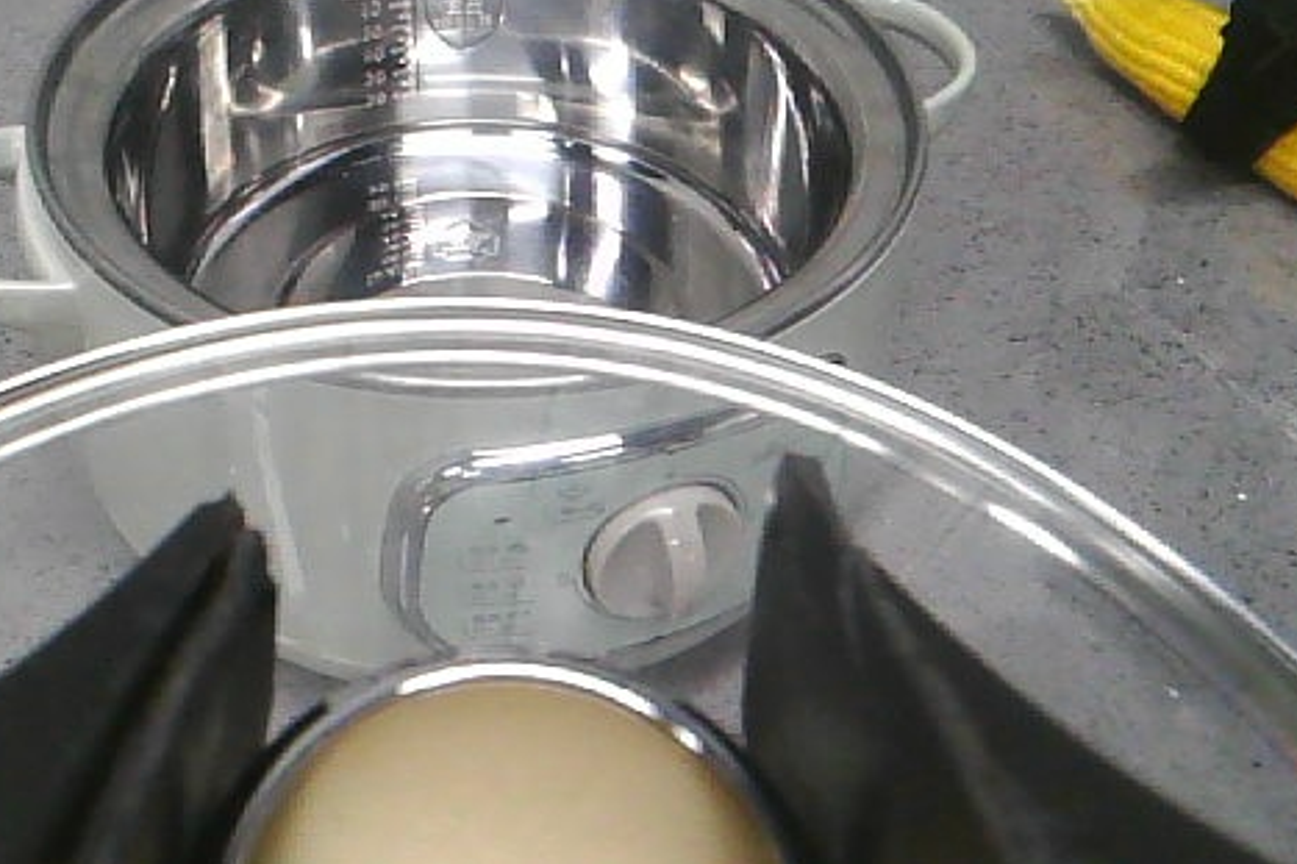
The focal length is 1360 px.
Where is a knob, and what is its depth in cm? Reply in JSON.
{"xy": [654, 562], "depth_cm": 31.1}
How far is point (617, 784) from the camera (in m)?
0.096
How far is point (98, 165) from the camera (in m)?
0.341
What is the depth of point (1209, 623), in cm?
15.3
